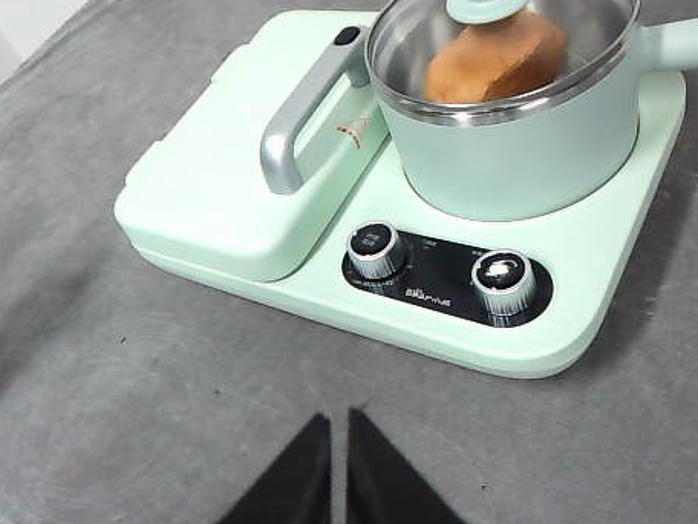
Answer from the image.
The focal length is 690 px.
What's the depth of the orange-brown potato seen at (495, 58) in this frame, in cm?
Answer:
40.3 cm
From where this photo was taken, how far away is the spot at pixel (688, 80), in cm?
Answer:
52.9 cm
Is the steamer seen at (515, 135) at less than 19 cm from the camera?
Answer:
No
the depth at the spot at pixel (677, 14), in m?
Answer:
0.580 m
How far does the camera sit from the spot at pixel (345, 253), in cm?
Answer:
44.8 cm
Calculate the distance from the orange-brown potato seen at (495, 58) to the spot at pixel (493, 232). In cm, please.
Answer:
10.2 cm
